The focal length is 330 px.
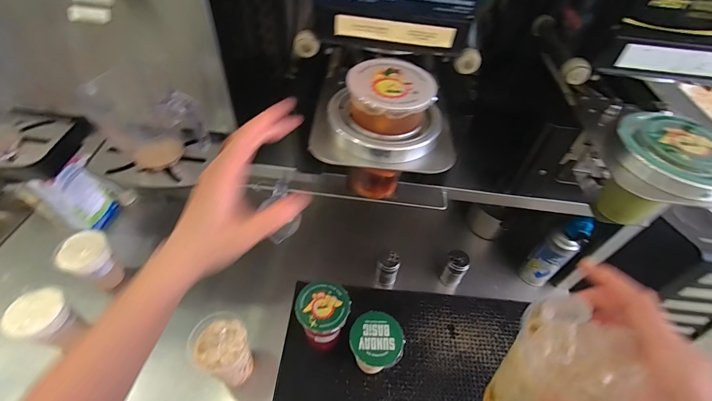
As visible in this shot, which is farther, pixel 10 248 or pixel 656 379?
pixel 10 248

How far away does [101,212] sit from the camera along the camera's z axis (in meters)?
0.835

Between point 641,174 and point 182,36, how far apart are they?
0.610 m

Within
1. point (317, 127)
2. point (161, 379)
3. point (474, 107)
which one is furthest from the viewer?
point (161, 379)

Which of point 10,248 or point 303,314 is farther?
point 10,248

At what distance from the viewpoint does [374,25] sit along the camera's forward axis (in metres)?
0.387

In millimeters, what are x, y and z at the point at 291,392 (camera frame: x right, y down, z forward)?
(-121, 362, 623)

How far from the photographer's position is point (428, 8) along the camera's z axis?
1.217 ft

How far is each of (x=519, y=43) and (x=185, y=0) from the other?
0.584 metres

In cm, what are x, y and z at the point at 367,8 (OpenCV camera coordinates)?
(1.3, -21.8, 37.6)

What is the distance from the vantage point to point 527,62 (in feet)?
2.121

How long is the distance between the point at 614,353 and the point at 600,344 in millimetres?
10

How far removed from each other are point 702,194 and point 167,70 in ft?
2.200

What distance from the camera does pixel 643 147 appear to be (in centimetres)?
38.5

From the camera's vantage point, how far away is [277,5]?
0.631m

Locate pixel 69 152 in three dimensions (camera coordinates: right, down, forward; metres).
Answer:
(-0.468, -0.078, 0.540)

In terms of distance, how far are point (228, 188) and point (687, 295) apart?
1.954m

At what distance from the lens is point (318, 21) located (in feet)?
1.286

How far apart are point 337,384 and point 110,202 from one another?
0.725m

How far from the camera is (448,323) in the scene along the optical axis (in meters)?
0.745

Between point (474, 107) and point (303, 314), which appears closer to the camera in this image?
point (303, 314)

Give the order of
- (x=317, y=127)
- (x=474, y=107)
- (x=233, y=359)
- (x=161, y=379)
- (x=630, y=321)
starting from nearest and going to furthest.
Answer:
(x=630, y=321)
(x=317, y=127)
(x=233, y=359)
(x=474, y=107)
(x=161, y=379)

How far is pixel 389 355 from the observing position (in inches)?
22.38
